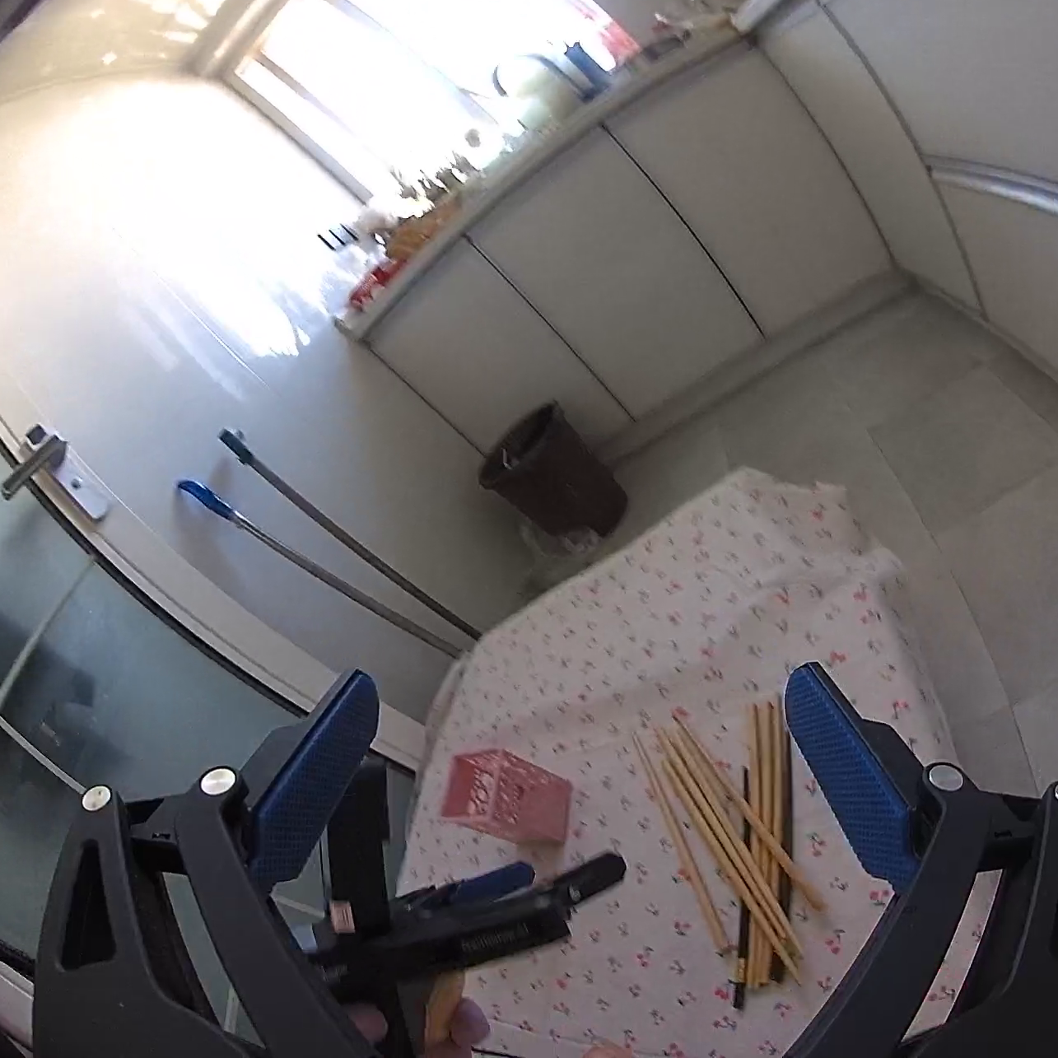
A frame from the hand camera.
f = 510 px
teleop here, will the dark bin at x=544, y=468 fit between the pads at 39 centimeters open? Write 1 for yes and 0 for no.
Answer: 1
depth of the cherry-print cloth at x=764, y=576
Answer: 0.474 meters
